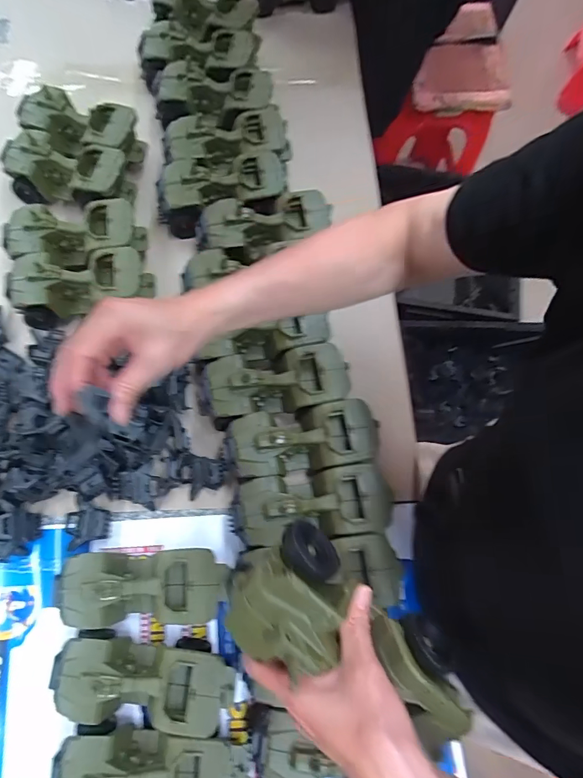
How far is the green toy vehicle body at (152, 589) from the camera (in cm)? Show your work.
Opposite edges: (55, 592), (225, 585)
Actual span: about 19.6 cm
Span in the image = sqrt((225 - 55)^2 + (592 - 585)^2) = 170 px
Focal length: about 410 px
Distance from the camera = focal length * actual span / span in the image = 410 * 19.6 / 170 = 47.3 cm
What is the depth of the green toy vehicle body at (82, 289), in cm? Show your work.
Opposite edges: (5, 293), (153, 281)
Actual span: about 20.5 cm
Span in the image = sqrt((153 - 5)^2 + (293 - 281)^2) = 148 px
Distance from the camera = focal length * actual span / span in the image = 410 * 20.5 / 148 = 56.8 cm
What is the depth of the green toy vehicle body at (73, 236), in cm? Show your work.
Opposite edges: (2, 241), (145, 231)
Actual span: about 20.2 cm
Span in the image = sqrt((145 - 2)^2 + (241 - 231)^2) = 143 px
Distance from the camera = focal length * actual span / span in the image = 410 * 20.2 / 143 = 57.9 cm
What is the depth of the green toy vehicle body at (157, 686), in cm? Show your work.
Opposite edges: (51, 674), (233, 696)
Actual span: about 20.3 cm
Span in the image = sqrt((233 - 51)^2 + (696 - 674)^2) = 183 px
Distance from the camera = focal length * actual span / span in the image = 410 * 20.3 / 183 = 45.5 cm
